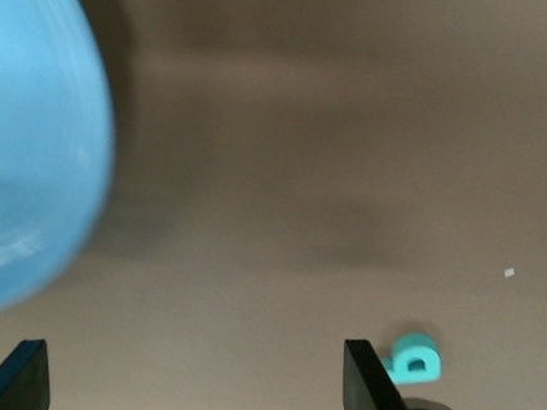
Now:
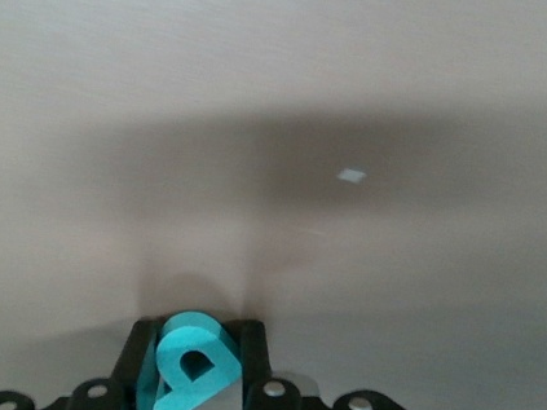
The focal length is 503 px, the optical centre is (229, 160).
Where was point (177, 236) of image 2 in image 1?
[384, 283]
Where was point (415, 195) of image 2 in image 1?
[540, 285]
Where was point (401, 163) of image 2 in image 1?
[541, 268]
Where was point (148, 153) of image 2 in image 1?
[386, 236]
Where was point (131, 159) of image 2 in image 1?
[373, 238]
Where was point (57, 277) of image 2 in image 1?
[293, 294]
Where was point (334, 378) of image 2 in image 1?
[444, 368]
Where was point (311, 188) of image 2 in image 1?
[480, 271]
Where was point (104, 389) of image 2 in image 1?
on the gripper
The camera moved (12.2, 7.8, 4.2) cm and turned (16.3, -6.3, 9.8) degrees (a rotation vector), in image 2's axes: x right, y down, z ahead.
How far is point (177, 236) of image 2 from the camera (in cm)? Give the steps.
In image 1: (384, 283)
Lens distortion: small
Corrected for the turn = (384, 283) rotated by (-16.3, 6.3, -9.8) degrees = (505, 420)
Shift in x = 505 - 177 = 328 px
Pixels from centre = 505 - 229 = 276 px
Depth = (focal length × move right - pixels from centre × move ahead) / shift = (503 × 12.2 - 276 × 4.2) / 328 = (6136.6 - 1159.2) / 328 = 4977.4 / 328 = 15.2 cm
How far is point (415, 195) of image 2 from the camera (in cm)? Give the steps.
In image 1: (540, 285)
Lens distortion: small
Corrected for the turn = (540, 285) rotated by (-16.3, 6.3, -9.8) degrees = (698, 397)
Shift in x = 698 - 415 = 283 px
Pixels from centre = 698 - 229 = 469 px
Depth = (focal length × move right - pixels from centre × move ahead) / shift = (503 × 12.2 - 469 × 4.2) / 283 = (6136.6 - 1969.8) / 283 = 4166.8 / 283 = 14.7 cm
